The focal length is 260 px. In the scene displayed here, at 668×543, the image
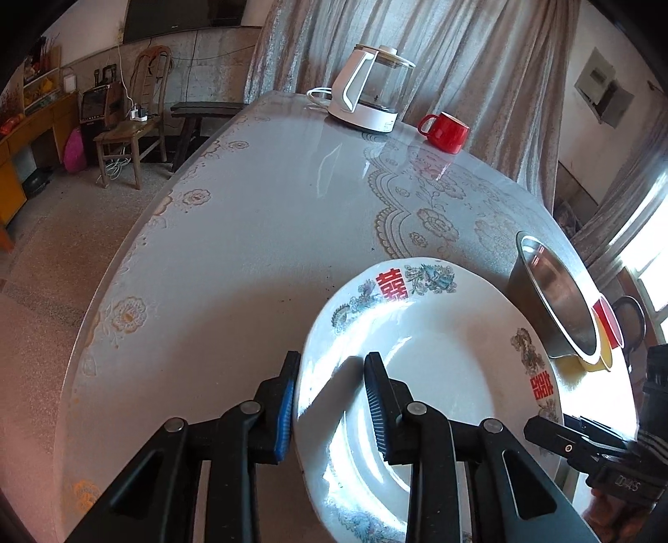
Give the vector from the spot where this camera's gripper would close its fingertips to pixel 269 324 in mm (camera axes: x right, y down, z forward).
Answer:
(-37, -16, 17)

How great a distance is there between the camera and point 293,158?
27.0 centimetres

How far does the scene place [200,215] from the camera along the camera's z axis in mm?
182

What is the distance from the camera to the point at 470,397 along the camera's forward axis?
0.481 feet

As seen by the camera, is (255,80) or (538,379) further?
(255,80)

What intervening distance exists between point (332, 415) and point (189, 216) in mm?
179

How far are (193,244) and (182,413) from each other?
0.380 feet

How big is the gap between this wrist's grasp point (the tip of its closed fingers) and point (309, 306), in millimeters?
43

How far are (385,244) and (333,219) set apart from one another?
0.167ft

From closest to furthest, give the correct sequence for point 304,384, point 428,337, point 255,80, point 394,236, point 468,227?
point 304,384 < point 428,337 < point 394,236 < point 468,227 < point 255,80

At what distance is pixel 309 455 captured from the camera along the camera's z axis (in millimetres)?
81

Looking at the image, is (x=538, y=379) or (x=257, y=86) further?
(x=257, y=86)

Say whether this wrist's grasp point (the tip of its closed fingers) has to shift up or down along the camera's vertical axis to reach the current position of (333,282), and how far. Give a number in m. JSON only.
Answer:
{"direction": "up", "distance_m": 0.041}

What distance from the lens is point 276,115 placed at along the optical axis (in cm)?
35.6

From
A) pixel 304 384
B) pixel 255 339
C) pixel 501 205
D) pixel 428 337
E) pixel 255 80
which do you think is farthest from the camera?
pixel 255 80

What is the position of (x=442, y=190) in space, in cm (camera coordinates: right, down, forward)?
(16.7, -15.3, 34.0)

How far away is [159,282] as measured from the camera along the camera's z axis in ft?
0.46

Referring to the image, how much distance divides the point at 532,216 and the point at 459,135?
0.27m

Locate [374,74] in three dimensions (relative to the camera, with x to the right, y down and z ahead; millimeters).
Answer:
(73, -376, 322)

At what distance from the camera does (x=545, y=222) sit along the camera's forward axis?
521mm

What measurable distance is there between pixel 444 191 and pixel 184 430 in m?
0.40

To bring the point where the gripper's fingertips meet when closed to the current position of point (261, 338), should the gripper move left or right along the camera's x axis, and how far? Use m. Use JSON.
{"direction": "left", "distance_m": 0.040}

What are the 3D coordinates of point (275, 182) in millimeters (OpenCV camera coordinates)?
(-56, -108, 232)

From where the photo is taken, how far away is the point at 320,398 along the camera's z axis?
0.10m

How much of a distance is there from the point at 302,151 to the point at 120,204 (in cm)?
156.5

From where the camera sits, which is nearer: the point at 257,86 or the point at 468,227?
the point at 468,227

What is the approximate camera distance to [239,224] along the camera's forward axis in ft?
0.61
